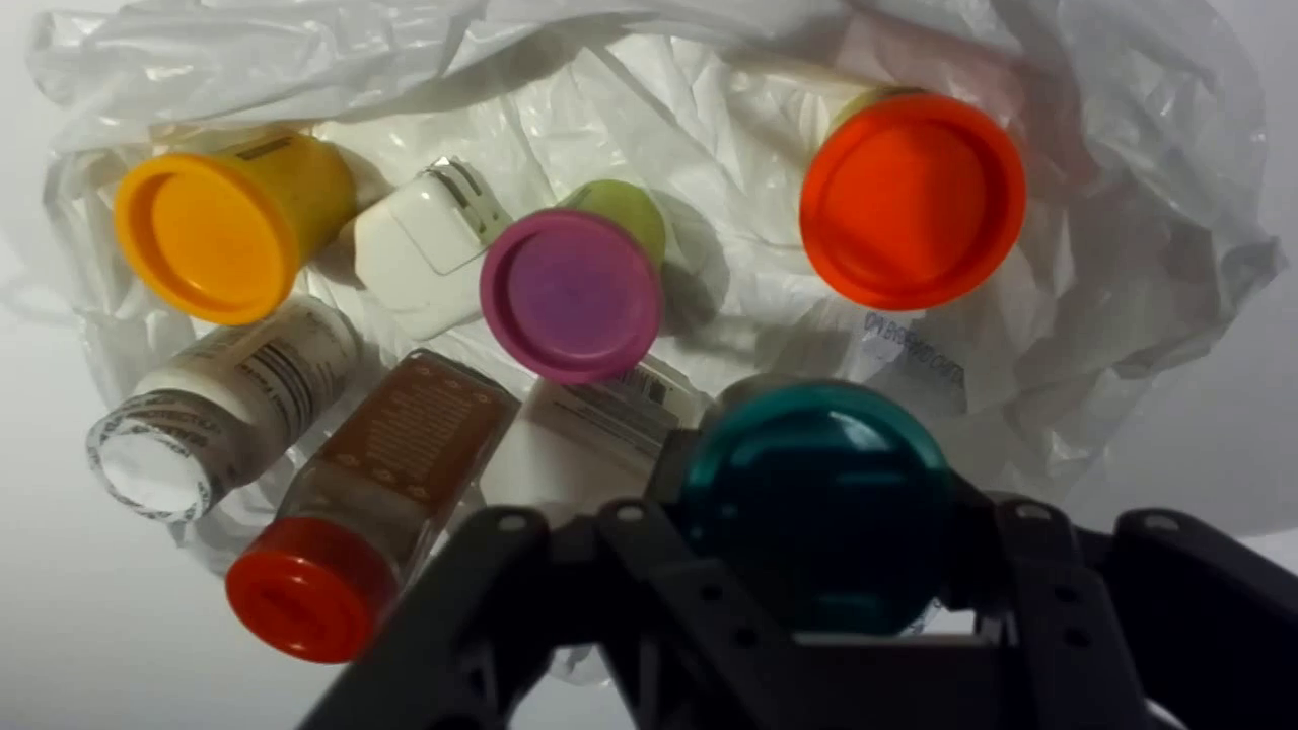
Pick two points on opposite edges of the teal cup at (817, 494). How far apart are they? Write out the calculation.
Physical size ≈ 5.2 cm
Edge pixels: (722, 415), (937, 594)
Size in the image = sqrt((937 - 722)^2 + (594 - 415)^2) = 280 px
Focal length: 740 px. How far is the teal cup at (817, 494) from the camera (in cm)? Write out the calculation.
Depth = focal length * physical size / size in the image = 740 * 5.2 / 280 = 13.7 cm
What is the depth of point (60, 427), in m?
0.345
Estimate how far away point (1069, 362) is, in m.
0.185
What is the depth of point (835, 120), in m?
0.204
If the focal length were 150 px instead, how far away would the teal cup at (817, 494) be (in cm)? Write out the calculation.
Depth = focal length * physical size / size in the image = 150 * 5.2 / 280 = 2.8 cm
